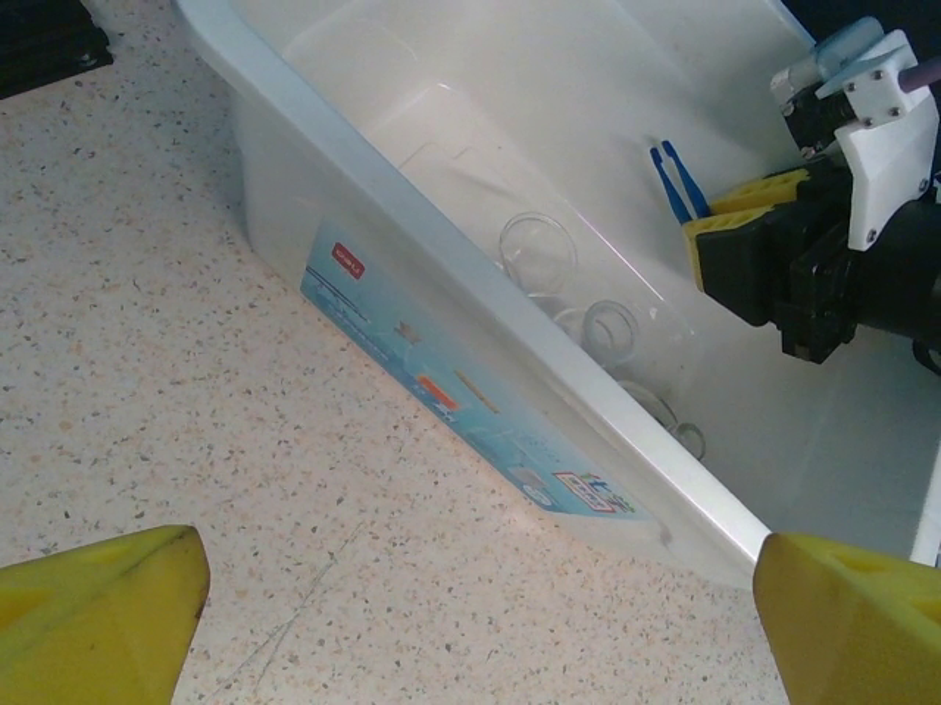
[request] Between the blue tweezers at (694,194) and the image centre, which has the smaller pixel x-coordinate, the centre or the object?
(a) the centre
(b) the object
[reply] (a)
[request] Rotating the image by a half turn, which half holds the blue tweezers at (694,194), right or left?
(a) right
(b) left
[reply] (b)
